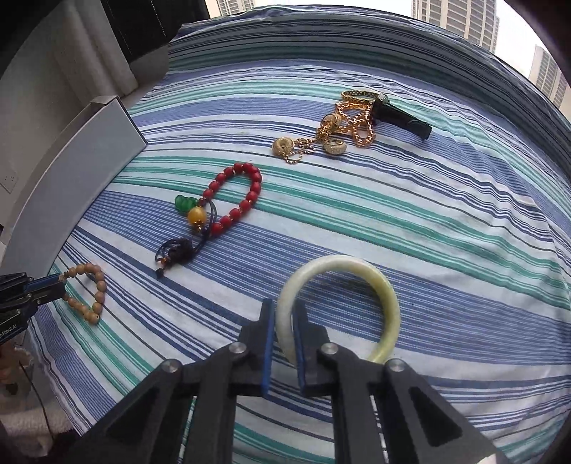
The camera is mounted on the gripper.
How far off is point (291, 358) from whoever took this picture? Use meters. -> Depth: 0.116 meters.
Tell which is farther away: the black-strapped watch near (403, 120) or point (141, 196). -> It would be point (141, 196).
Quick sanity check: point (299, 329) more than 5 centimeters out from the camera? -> Yes.
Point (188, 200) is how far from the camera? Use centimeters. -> Around 18.3 centimeters.
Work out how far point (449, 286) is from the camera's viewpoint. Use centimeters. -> That's 12.8 centimeters.
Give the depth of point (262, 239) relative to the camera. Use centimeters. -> Its depth is about 16.5 centimeters.
